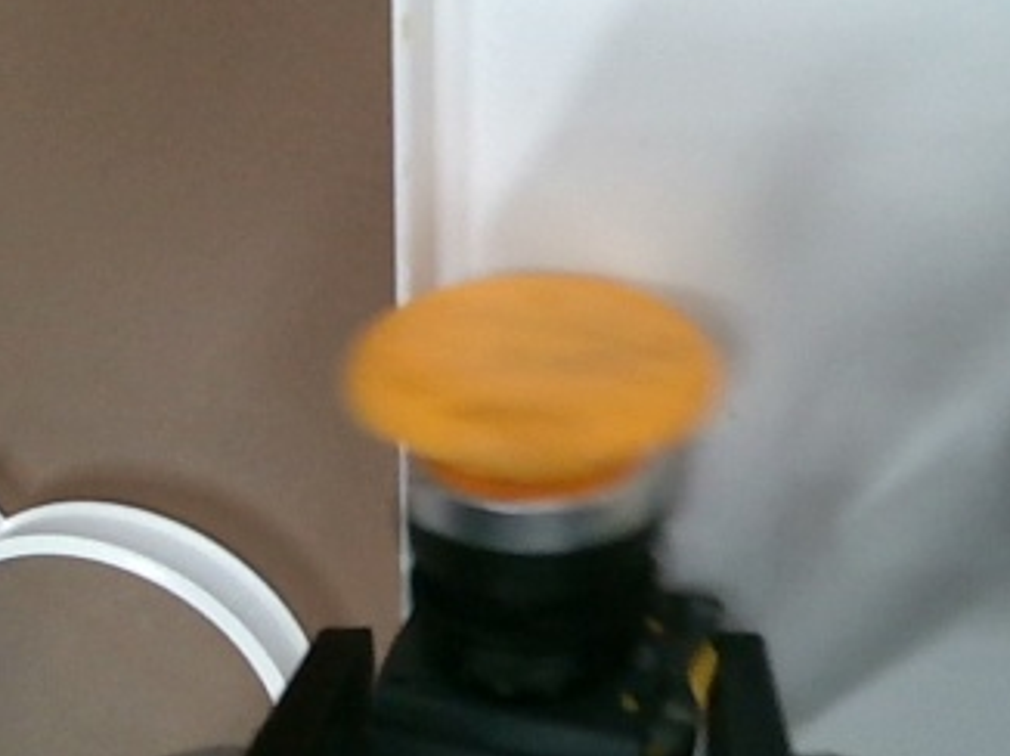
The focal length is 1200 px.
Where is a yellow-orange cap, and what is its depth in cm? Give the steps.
Position in the image: (540, 382)
Endpoints: (345, 385), (720, 385)
Size in pixels = 720 - 345 = 375 px
True size: about 4.1 cm
Distance = focal length * true size / size in pixels = 1200 * 4.1 / 375 = 13.1 cm
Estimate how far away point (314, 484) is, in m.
0.416
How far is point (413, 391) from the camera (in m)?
0.125
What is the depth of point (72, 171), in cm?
39.1
